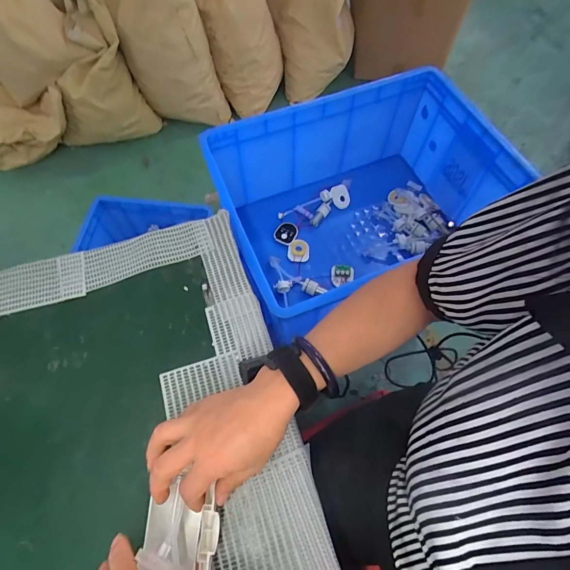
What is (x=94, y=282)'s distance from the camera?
46.2 centimetres

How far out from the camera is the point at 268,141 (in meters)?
0.72

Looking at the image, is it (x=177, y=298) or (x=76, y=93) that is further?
(x=76, y=93)

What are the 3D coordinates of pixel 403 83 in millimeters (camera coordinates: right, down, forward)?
(239, -407, 703)

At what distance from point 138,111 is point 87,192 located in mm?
422

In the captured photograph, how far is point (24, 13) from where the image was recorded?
1174 millimetres

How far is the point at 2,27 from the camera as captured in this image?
1.14 m

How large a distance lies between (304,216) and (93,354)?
1.848 ft

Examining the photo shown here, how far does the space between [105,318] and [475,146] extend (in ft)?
2.34

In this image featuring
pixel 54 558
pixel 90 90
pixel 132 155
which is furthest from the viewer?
pixel 132 155

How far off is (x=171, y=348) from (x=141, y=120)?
1.45 metres

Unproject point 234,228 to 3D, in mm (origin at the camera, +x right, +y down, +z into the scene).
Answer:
(-84, -93, 580)

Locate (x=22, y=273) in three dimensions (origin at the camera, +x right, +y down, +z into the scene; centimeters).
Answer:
(-35.6, -1.5, 47.2)

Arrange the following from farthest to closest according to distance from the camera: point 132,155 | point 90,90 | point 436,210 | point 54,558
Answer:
point 132,155 > point 90,90 > point 436,210 > point 54,558

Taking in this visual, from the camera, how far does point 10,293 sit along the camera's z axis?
45.8 cm

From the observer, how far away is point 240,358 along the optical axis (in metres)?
0.41

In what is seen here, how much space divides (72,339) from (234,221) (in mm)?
297

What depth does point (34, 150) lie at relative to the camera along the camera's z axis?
1.48 m

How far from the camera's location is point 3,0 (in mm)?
1117

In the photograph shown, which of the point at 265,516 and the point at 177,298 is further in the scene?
the point at 177,298

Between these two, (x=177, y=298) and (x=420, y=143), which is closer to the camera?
(x=177, y=298)

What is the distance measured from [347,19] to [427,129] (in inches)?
38.88

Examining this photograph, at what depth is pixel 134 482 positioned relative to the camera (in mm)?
367
